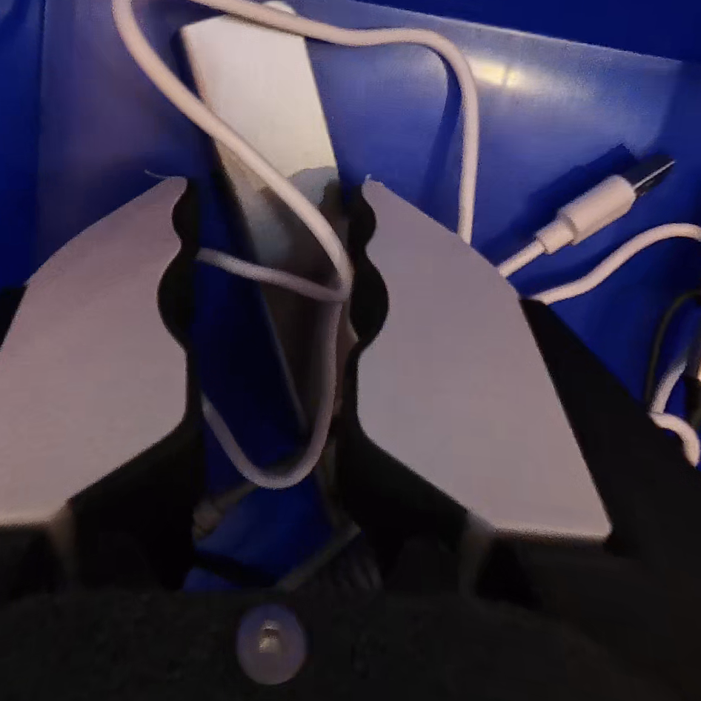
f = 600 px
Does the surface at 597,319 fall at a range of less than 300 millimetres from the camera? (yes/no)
yes
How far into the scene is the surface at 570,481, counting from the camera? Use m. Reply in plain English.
Seen from the camera, the surface at 570,481 lies at a depth of 0.075 metres.
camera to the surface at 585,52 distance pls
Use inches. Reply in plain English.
From the lens, the surface at 585,52 is about 5.6 inches away.
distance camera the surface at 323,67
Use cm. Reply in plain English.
The distance between the lens and the surface at 323,67 is 13.0 centimetres.
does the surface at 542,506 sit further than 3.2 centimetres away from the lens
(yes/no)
yes
